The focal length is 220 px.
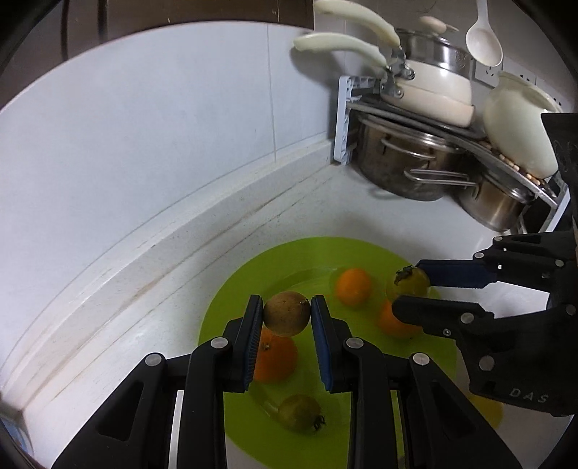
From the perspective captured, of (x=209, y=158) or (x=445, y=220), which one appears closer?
(x=209, y=158)

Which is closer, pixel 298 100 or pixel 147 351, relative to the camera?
pixel 147 351

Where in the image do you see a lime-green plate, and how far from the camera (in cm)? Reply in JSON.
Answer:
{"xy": [235, 289], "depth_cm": 19.2}

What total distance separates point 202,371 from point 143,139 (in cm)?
19.3

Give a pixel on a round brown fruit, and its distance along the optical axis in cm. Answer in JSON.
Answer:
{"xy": [286, 313], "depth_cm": 11.0}

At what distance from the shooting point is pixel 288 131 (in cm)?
29.0

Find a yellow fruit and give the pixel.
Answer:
(488,411)

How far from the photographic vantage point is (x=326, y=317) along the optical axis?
0.096 meters

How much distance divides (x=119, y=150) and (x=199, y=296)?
0.530 ft

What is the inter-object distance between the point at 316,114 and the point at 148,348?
38.9cm

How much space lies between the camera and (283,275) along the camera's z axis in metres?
0.209

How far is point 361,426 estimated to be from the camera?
0.134 feet

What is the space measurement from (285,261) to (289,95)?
0.730ft

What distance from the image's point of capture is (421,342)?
0.505ft

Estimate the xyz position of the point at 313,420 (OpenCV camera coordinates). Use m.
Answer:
(0.018, 0.116, 0.111)

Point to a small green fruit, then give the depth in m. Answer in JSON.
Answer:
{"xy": [300, 411], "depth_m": 0.113}

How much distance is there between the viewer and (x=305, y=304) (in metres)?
0.116

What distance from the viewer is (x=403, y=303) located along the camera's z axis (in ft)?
0.351

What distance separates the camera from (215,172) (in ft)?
0.781

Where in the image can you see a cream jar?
(517, 134)

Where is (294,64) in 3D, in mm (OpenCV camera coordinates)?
(10, -241, 224)

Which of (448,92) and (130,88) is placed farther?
(448,92)
